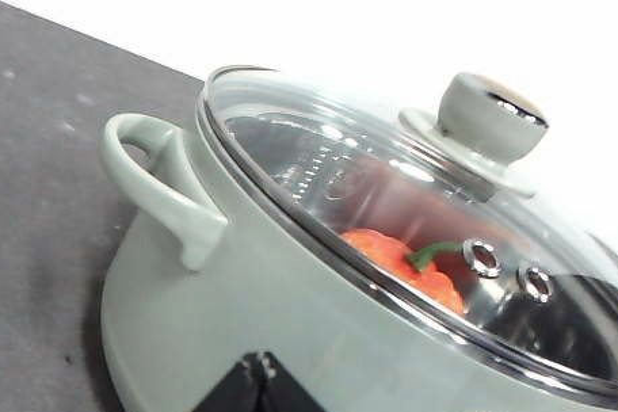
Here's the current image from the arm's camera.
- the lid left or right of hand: right
